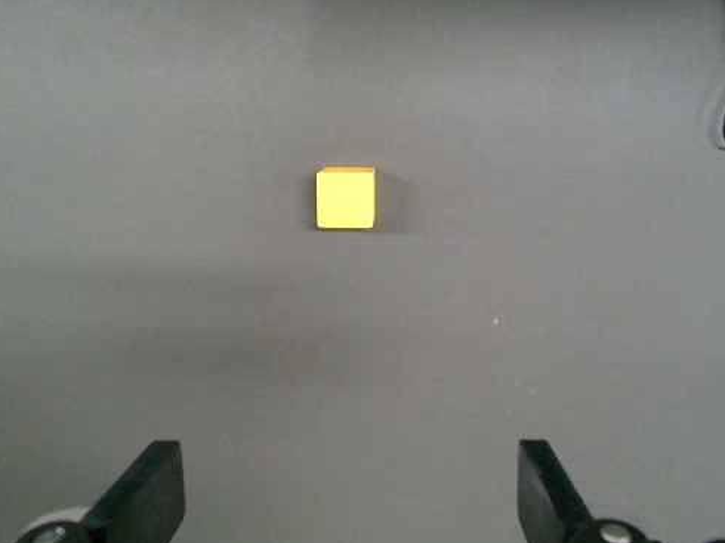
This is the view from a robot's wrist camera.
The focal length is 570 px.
**Question:** the depth at the surface at 142,456 in metres? Roughly is fine.
**Answer:** 0.14 m.

**Question:** How far does the surface at 246,129 sit from the surface at 707,379 in metres? Roughly is fine.
**Answer:** 0.53 m.

**Question:** How distant is the surface at 142,456 from the surface at 138,533 in metres? Roughly is fine.
**Answer:** 0.02 m.

**Question:** Tell me if the surface at 5,237 is nearer to the camera than 0.9 m. True or false?
**Answer:** True.

**Question:** Where along the depth axis is the surface at 616,505, counting from the camera in metres? Roughly is fine.
**Answer:** 0.62 m.

**Question:** the depth at the surface at 611,157 in metres? Roughly is fine.
**Answer:** 0.53 m.

**Question:** Please report the distance between the lens and the surface at 707,379. [metres] Roughly is fine.
**Answer:** 0.58 m.

**Question:** From where this photo was taken, how far away is the surface at 138,533 in metres? Roughly is fine.
**Answer:** 0.13 m.

